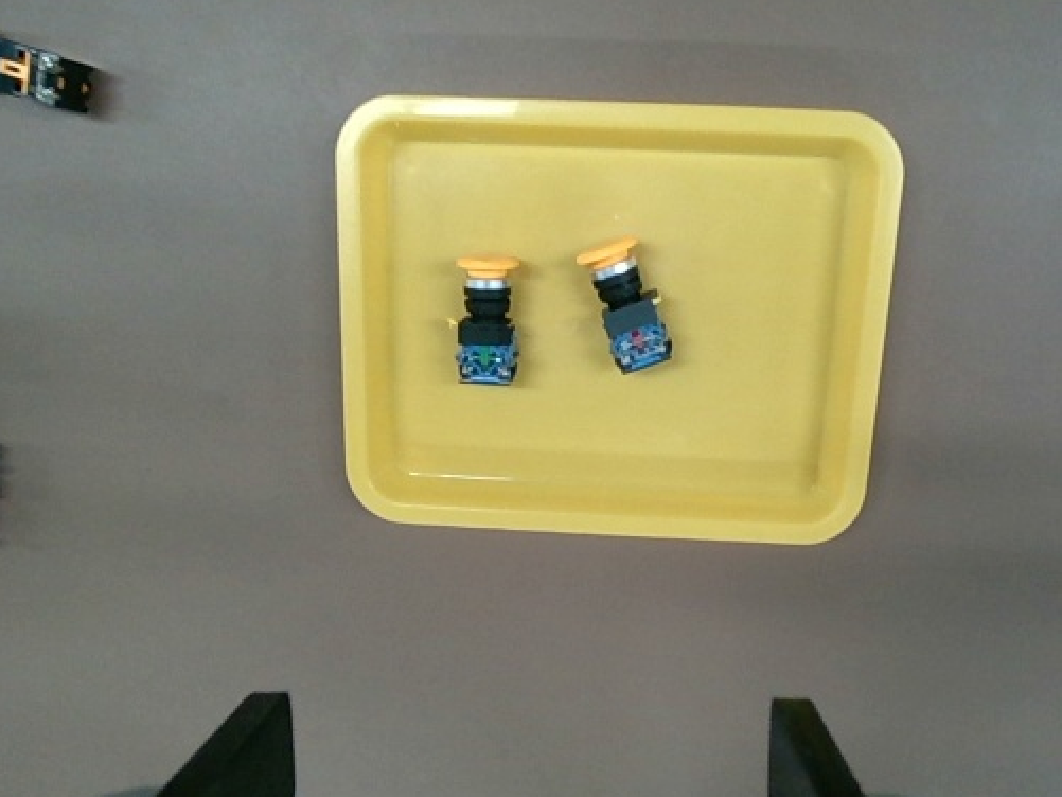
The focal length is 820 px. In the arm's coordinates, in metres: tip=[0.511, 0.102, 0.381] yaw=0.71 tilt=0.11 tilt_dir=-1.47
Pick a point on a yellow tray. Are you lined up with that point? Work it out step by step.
Yellow tray: pixel (762, 210)
Where the gripper would land: (608, 393)
Error right in the picture ≈ 0.096 m
Error up in the picture ≈ 0.115 m
Picture right, in the arm's axes = (cos(yaw), sin(yaw)) = (cos(0.71), sin(0.71)) = (0.758, 0.652)
Picture up, in the arm's axes = (-sin(yaw), cos(yaw)) = (-0.652, 0.758)
Move = error right × picture right + error up × picture up = 0.096 × (0.758, 0.652) + 0.115 × (-0.652, 0.758) = (-0.002, 0.150) m
New position = tip + move = (0.511, 0.102) + (-0.002, 0.150) = (0.509, 0.252) m
Length of the move = √((-0.002)² + 0.150²) = 0.150 m
Lined up (within 0.02 m)? 0.150 ≥ 0.02, so no
